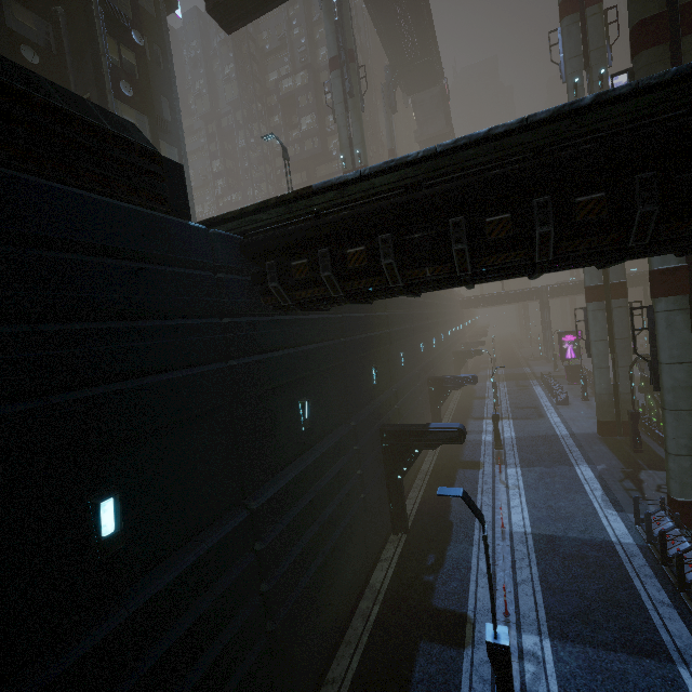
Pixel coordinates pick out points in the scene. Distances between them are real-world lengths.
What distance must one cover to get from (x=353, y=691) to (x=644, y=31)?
76.6 feet

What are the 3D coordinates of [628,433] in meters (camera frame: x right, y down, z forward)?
(18.45, 5.68, 22.58)

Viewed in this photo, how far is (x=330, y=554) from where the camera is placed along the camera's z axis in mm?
10336

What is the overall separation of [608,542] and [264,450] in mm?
14085

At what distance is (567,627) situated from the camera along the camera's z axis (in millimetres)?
10125

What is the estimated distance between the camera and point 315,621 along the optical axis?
31.6 ft

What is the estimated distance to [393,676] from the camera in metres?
9.37

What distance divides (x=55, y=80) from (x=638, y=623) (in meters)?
29.3

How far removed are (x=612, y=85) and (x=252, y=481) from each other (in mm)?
18851

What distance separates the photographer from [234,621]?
6.85m

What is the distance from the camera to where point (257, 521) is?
762 centimetres

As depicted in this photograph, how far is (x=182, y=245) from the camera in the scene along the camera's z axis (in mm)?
6414

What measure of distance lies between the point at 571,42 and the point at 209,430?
101ft

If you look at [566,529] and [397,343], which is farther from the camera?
[397,343]

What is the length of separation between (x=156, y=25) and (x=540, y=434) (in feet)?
119

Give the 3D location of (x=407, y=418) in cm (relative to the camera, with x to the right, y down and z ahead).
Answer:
(353, 422, 1998)

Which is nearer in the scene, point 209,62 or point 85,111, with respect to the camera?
point 85,111

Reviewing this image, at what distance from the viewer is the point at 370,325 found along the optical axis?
15664 millimetres

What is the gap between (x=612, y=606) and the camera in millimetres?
10633

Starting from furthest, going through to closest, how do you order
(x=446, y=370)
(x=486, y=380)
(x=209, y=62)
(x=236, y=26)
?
(x=209, y=62)
(x=486, y=380)
(x=446, y=370)
(x=236, y=26)

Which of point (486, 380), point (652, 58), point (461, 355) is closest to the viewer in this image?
point (652, 58)

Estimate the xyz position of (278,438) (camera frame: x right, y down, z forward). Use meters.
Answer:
(-1.74, 2.38, 8.90)

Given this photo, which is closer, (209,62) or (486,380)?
(486,380)
